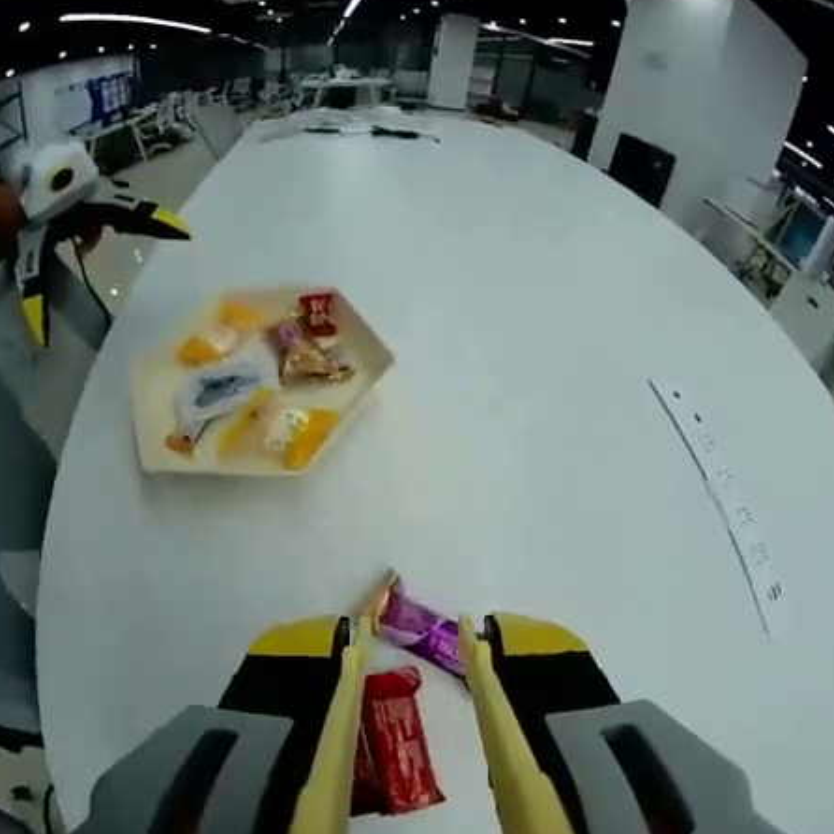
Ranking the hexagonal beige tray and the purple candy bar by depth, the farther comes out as the hexagonal beige tray.
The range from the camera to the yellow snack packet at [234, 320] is 12.4 inches.
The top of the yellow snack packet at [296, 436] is 1.1 inches above the table.
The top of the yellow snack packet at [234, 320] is 0.9 inches above the table.
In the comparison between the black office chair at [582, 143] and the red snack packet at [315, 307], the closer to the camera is the red snack packet.
